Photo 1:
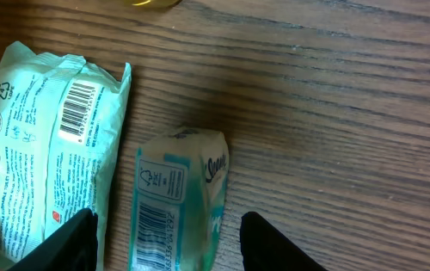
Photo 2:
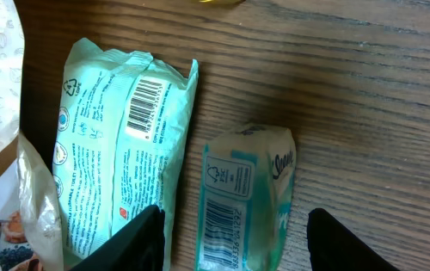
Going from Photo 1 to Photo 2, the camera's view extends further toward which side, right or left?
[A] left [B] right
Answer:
[A]
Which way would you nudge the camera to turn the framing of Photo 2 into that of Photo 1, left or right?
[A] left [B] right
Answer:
[B]
